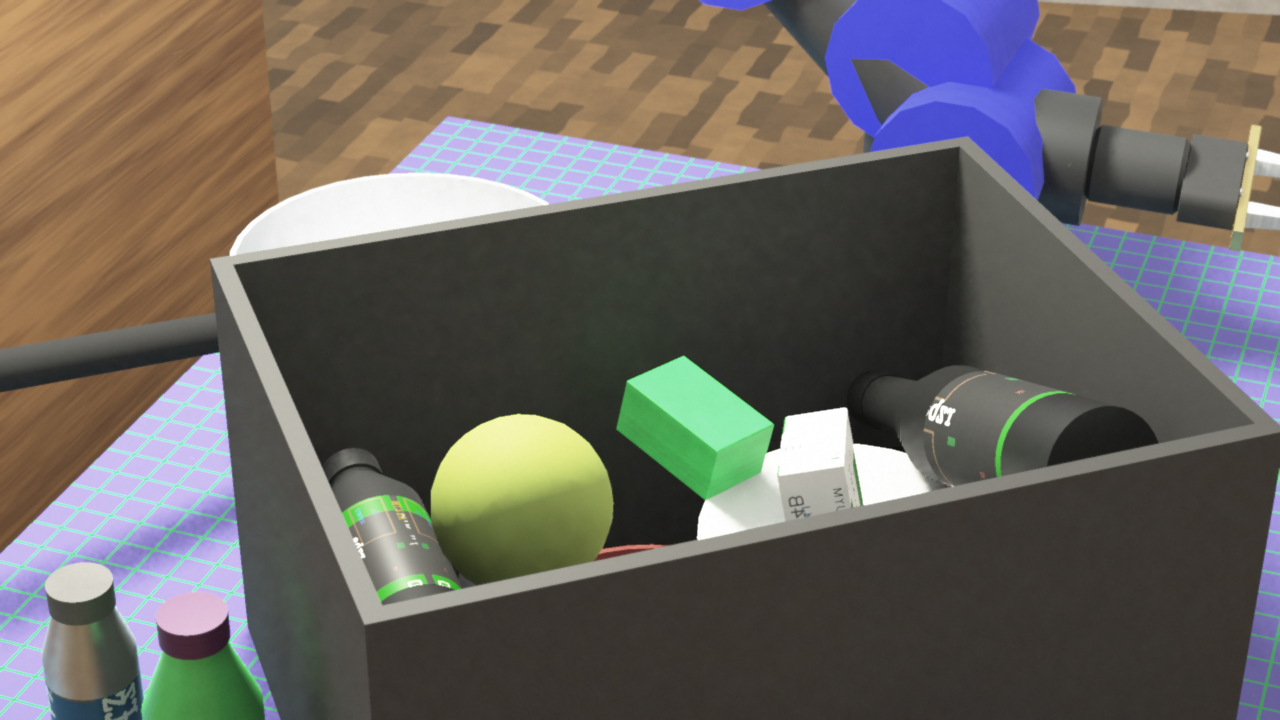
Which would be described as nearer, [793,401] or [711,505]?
[711,505]

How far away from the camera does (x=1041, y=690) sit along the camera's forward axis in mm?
1035

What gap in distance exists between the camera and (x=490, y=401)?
1217mm

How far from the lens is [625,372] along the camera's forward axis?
123.7 cm

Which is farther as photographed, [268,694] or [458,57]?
[458,57]

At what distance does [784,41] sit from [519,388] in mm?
2804

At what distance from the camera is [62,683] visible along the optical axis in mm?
1077

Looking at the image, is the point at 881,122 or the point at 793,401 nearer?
the point at 793,401

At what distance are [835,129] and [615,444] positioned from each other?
2.463 m

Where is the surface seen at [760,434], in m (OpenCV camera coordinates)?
(0.058, 0.036, 1.155)

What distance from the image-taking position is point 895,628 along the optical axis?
3.236ft

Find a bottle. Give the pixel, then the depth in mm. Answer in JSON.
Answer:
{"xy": [990, 423], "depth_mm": 1098}

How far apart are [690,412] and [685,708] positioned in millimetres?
220

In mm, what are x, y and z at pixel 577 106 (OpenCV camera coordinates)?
(-98, -398, 3735)

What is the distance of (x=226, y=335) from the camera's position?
112.3 cm

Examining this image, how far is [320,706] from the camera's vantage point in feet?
3.413

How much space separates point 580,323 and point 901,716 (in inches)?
11.70

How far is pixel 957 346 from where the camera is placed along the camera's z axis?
50.54 inches
